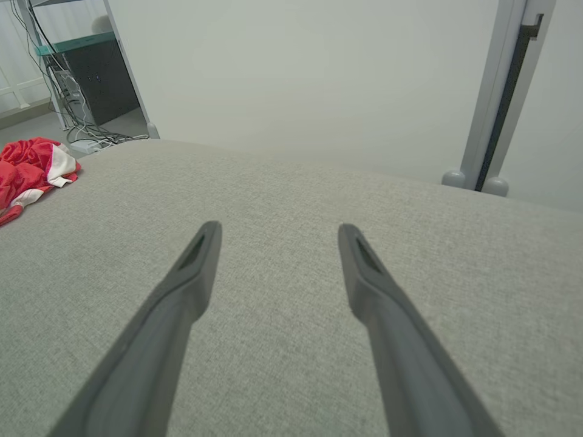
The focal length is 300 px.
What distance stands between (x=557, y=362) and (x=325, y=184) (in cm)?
24.5

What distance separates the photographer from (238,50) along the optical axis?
67.9 centimetres

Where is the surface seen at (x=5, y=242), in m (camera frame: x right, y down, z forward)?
(-0.311, 0.026, 0.304)

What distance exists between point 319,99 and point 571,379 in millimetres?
602

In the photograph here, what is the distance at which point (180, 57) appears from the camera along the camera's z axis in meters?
0.79

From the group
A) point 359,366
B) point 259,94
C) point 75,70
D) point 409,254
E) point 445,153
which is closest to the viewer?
point 359,366

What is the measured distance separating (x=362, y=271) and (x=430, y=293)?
0.14 meters

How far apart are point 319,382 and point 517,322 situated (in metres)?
0.12

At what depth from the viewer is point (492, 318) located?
18.0 cm

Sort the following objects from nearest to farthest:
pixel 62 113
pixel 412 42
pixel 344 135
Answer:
pixel 412 42
pixel 344 135
pixel 62 113

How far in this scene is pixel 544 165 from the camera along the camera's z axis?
0.49 metres

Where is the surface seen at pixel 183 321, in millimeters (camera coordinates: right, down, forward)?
(-27, 25, 72)

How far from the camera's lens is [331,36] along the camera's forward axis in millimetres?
555

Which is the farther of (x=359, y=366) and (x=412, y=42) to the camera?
(x=412, y=42)

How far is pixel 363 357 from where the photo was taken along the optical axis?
6.64 inches

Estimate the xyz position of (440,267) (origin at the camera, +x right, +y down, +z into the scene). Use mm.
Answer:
(108, 35, 217)

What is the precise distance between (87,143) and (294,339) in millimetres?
1993

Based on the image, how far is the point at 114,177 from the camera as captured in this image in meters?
0.41

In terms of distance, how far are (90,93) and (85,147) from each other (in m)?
0.42

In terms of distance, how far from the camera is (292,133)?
2.386 ft

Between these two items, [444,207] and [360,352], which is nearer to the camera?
[360,352]

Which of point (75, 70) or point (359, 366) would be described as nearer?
point (359, 366)

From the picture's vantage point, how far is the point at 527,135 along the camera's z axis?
47.7 cm
